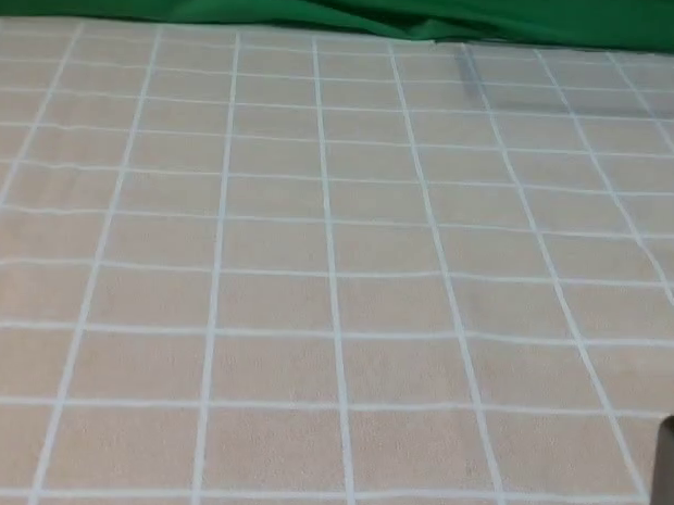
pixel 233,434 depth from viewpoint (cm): 32
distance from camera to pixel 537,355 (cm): 37
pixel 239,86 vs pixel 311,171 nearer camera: pixel 311,171
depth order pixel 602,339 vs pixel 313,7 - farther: pixel 313,7
